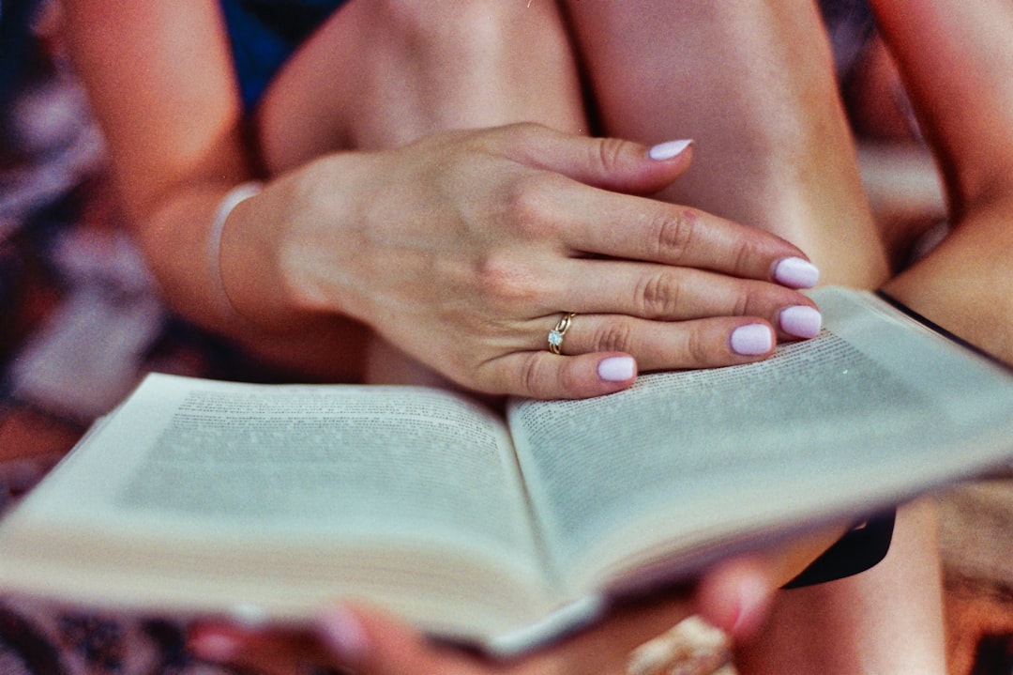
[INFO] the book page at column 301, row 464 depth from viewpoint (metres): 0.286
